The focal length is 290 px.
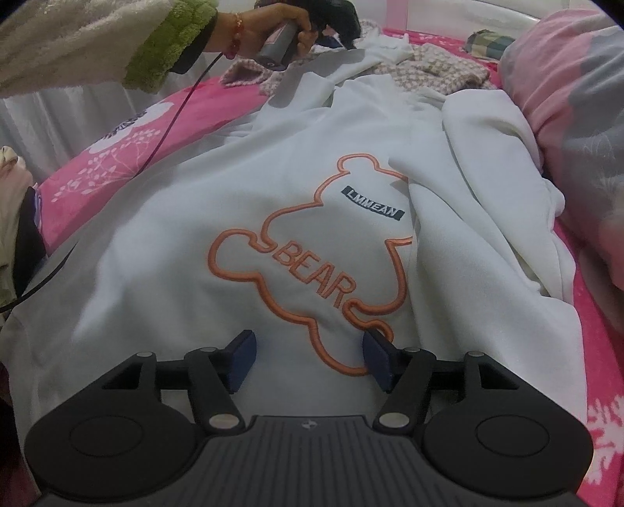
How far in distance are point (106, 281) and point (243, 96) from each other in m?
0.38

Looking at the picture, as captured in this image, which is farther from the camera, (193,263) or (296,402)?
(193,263)

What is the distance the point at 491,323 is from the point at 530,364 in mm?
27

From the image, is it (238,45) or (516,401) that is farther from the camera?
(238,45)

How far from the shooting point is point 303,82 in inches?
12.73

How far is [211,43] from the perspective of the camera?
23.0cm

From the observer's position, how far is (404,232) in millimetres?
173

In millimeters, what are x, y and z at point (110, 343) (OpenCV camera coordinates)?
(-128, 48, 153)

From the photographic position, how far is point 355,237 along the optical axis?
0.580ft

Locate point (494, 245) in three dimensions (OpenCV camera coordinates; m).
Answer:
(0.104, -0.013, 0.141)

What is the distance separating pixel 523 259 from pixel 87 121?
1492mm

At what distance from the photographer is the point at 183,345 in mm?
145

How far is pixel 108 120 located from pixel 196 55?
118.9 cm

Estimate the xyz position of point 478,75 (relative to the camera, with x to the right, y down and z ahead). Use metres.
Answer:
(0.254, -0.289, 0.311)

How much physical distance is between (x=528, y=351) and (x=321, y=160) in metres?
0.21

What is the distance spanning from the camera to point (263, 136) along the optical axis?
285mm

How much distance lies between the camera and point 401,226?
17.6 cm

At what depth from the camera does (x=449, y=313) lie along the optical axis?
4.84 inches

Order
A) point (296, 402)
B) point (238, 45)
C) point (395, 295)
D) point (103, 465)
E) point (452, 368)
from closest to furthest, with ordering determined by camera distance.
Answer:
point (103, 465)
point (452, 368)
point (296, 402)
point (395, 295)
point (238, 45)

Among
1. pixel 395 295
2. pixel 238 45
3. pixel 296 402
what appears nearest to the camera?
pixel 296 402

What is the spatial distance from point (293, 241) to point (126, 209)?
0.19 m

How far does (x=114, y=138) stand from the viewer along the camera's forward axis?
1.343ft

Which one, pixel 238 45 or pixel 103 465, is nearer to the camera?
pixel 103 465
